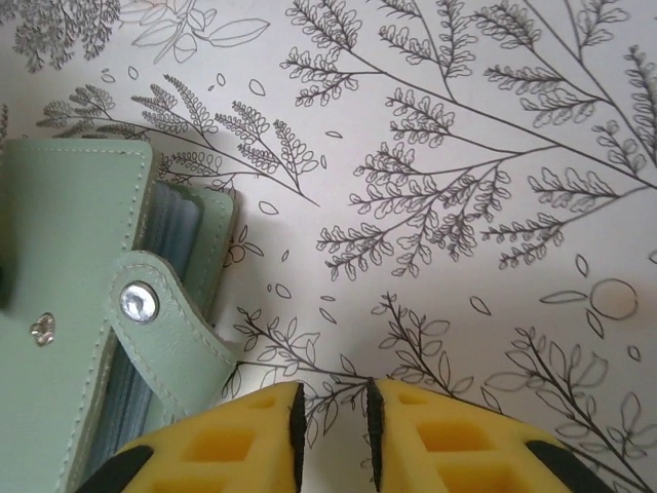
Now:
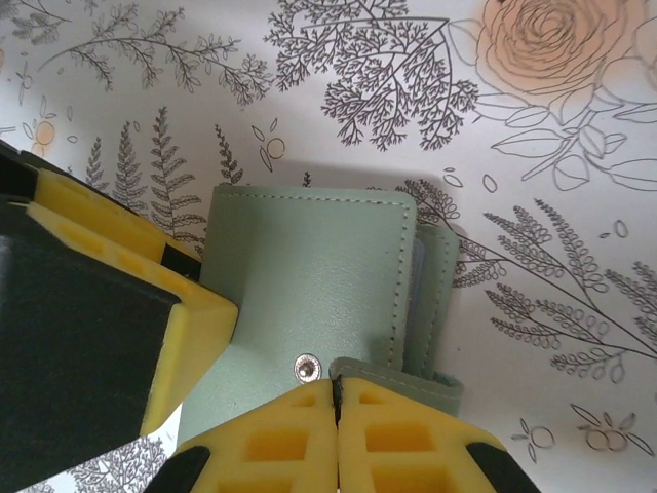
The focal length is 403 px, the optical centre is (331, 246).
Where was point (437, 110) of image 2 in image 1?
[94, 26]
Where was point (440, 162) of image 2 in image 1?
[99, 67]
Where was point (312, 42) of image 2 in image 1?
out of view
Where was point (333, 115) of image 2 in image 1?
[21, 51]
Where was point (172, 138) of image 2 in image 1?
out of view
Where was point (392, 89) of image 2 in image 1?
[62, 19]
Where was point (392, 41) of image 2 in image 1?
out of view
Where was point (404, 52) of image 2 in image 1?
out of view
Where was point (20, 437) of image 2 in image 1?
out of view
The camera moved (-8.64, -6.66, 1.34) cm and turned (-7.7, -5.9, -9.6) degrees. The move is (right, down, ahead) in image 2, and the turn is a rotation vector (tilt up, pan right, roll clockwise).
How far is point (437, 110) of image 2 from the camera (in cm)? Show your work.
Match in image 1: (94, 26)
Lens distortion: small
With the camera's turn undone = (94, 26) rotated by (7.7, 5.9, 9.6) degrees = (173, -72)
Shift in x = 173 - 437 = -264 px
Pixels from centre = 173 - 331 = -158 px
Depth = (focal length * move right - pixels from centre * move ahead) / shift = (403 * (-8.64) - (-158) * 1.34) / (-264) = (-3481.92 - (-211.72)) / (-264) = -3270.2 / (-264) = 12.4 cm
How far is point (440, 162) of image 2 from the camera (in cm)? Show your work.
Match in image 1: (99, 67)
Lens distortion: small
With the camera's turn undone = (99, 67) rotated by (7.7, 5.9, 9.6) degrees = (174, -26)
Shift in x = 174 - 440 = -266 px
Pixels from centre = 174 - 331 = -157 px
Depth = (focal length * move right - pixels from centre * move ahead) / shift = (403 * (-8.64) - (-157) * 1.34) / (-266) = (-3481.92 - (-210.38)) / (-266) = -3271.54 / (-266) = 12.3 cm
